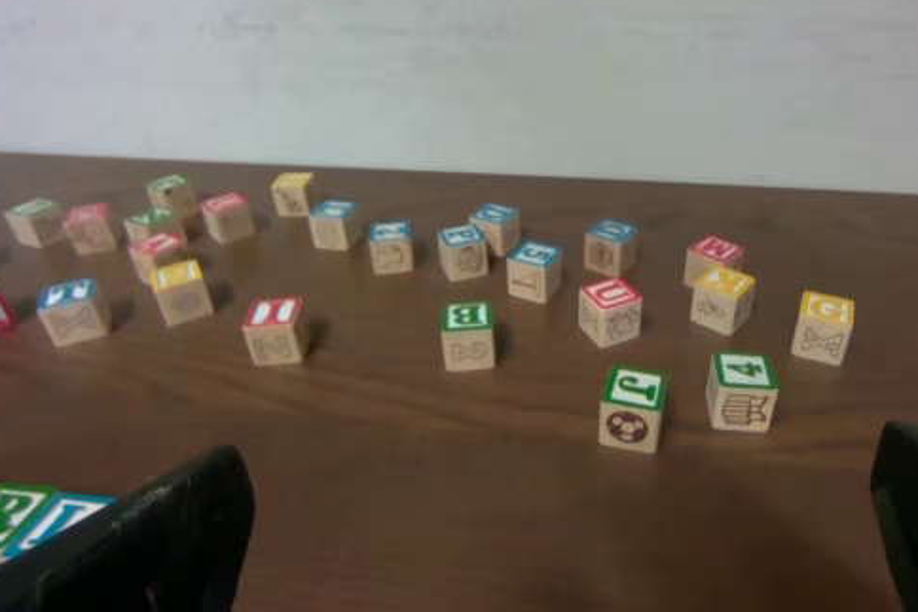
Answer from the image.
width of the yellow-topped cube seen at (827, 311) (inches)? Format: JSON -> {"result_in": 1.2}
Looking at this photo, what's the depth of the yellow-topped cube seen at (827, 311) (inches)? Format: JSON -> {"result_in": 14.5}
